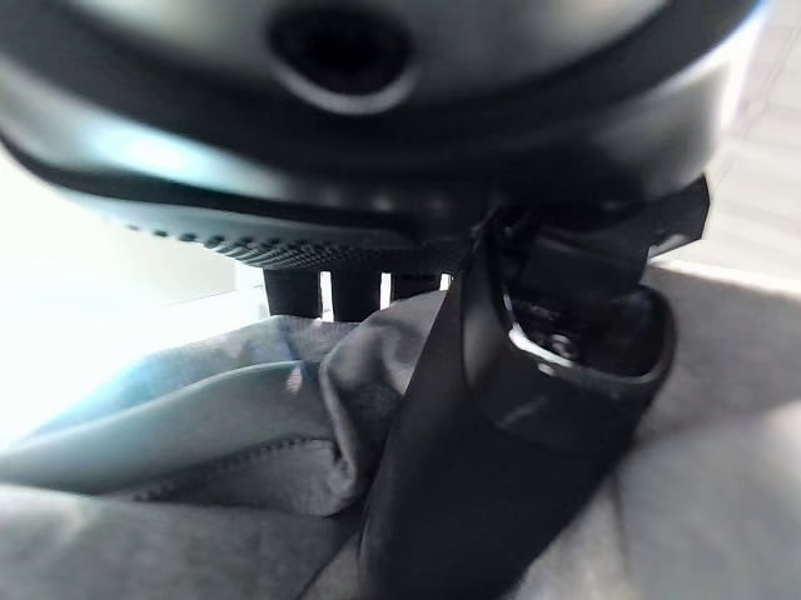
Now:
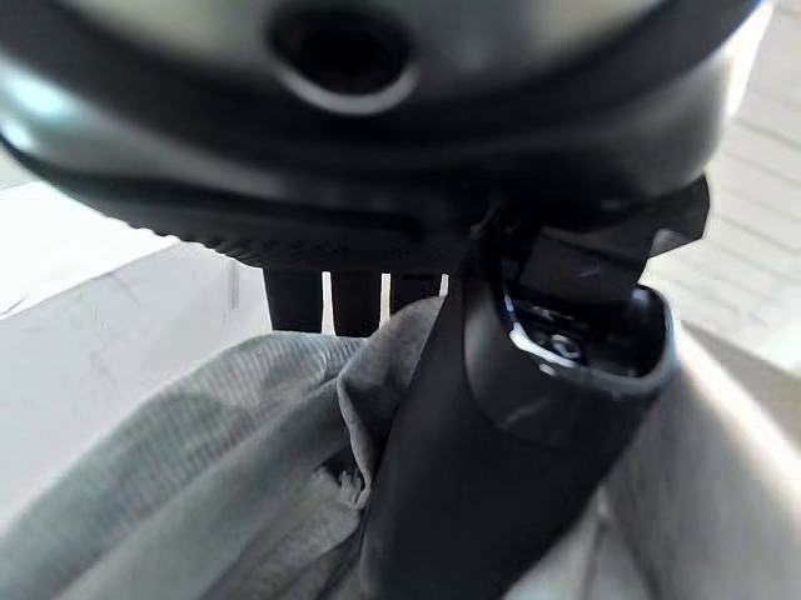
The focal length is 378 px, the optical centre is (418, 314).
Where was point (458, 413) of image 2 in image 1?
on the gripper
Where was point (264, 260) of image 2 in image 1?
on the gripper
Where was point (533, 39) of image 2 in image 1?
on the gripper
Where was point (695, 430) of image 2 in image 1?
moved
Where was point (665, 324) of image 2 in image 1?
on the gripper
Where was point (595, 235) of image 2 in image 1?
on the gripper
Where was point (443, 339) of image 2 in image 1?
on the gripper
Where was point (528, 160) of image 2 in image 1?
on the gripper
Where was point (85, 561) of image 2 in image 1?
out of view
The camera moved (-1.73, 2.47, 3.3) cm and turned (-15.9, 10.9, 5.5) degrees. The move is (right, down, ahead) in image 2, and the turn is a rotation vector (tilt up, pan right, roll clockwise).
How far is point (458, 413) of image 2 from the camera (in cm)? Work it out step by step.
Same point in image 1: it moves with the camera, so can't triangulate
Estimated depth ~ 6.7 cm
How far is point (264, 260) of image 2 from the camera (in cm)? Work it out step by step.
Same point in image 1: it moves with the camera, so can't triangulate
Estimated depth ~ 8.7 cm
